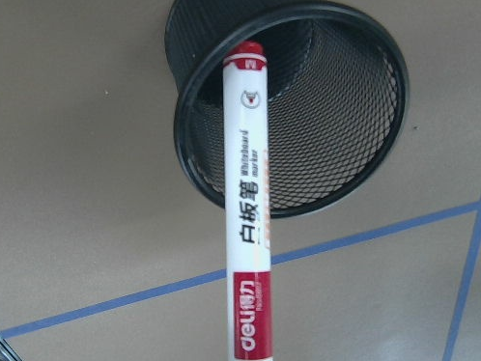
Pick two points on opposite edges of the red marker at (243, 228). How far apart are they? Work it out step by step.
True span ≈ 1.4 cm
Edge pixels: (226, 229), (269, 228)
Span in the image = √((269 − 226)² + (229 − 228)²) = 43 px
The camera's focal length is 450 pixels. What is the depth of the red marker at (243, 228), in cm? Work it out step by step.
Depth = focal length × true span ÷ span in the image = 450 × 1.4 ÷ 43 = 14.7 cm
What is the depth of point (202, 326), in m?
0.41
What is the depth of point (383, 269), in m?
0.40
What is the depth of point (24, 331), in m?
0.38
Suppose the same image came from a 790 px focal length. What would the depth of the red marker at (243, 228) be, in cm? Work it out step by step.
Depth = focal length × true span ÷ span in the image = 790 × 1.4 ÷ 43 = 25.7 cm
